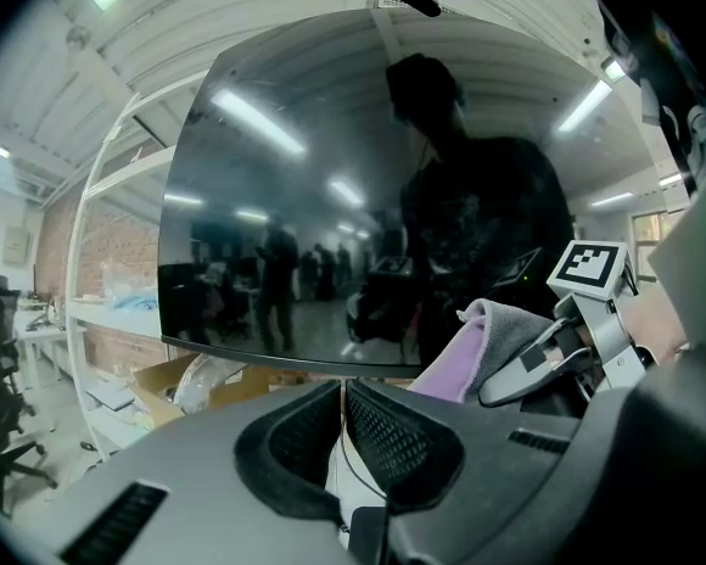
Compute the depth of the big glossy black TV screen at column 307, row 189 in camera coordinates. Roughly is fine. 19 cm
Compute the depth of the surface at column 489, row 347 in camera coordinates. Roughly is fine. 13 cm
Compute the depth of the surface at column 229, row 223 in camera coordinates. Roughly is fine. 20 cm
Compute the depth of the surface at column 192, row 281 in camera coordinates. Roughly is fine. 21 cm
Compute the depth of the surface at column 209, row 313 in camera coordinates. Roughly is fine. 21 cm
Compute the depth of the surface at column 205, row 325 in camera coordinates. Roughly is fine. 21 cm
